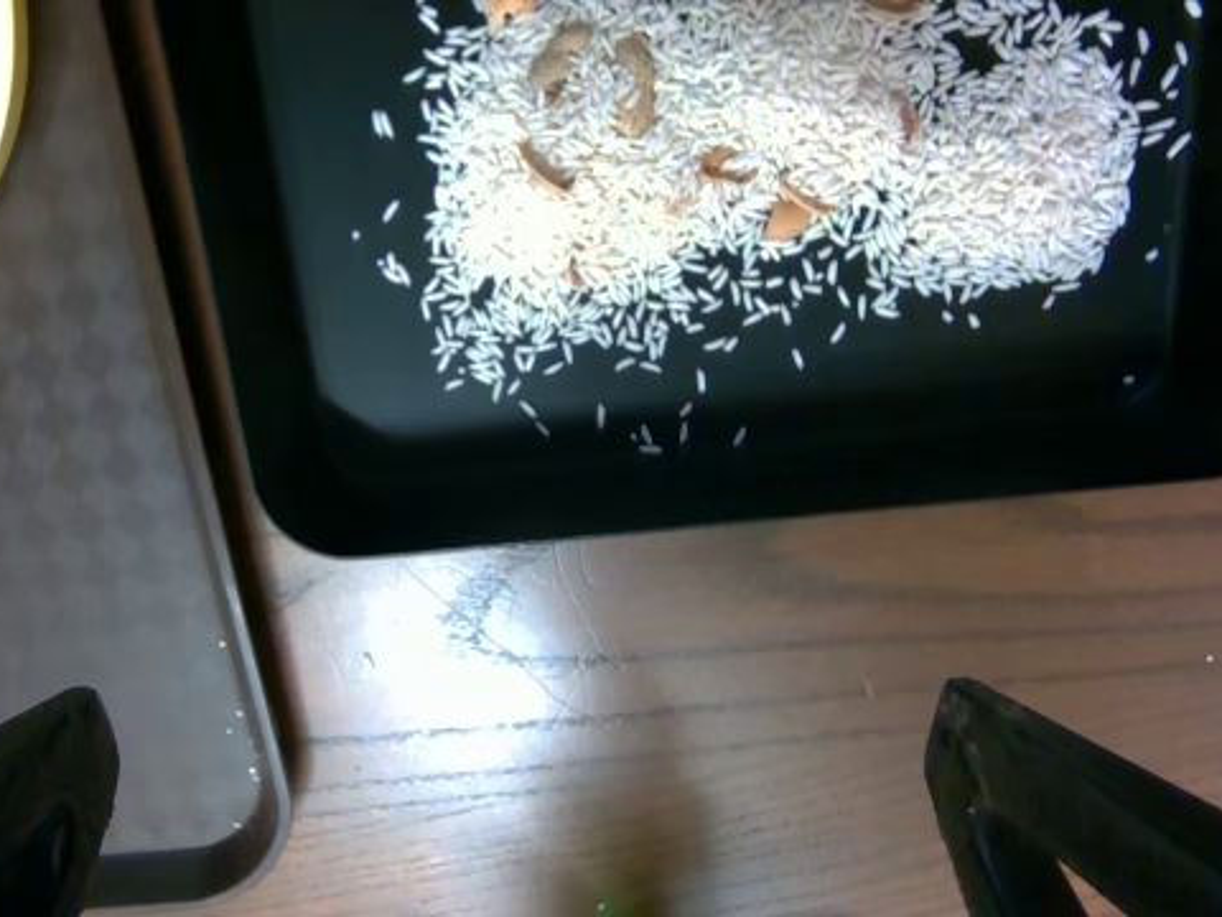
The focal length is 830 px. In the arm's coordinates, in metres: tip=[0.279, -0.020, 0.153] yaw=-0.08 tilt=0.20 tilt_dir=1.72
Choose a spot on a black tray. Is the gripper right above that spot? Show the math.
Black tray: pixel (1141, 385)
Spot straight below the gripper: (531, 442)
Gap right in the picture ~ 0.178 m
Gap up in the picture ~ 0.019 m
Picture right, in the arm's axes = (cos(yaw), sin(yaw)) = (cos(-0.08), sin(-0.08)) = (0.997, -0.080)
Picture up, in the arm's axes = (-sin(yaw), cos(yaw)) = (0.080, 0.997)
Move = gap right * picture right + gap up * picture up = 0.178 * (0.997, -0.080) + 0.019 * (0.080, 0.997) = (0.179, 0.005) m
Target = tip + move = (0.279, -0.020) + (0.179, 0.005) = (0.458, -0.015) m
Distance to move = sqrt(0.179**2 + 0.005**2) = 0.179 m
Lined up (within 0.02 m)? 0.179 >= 0.02, so no
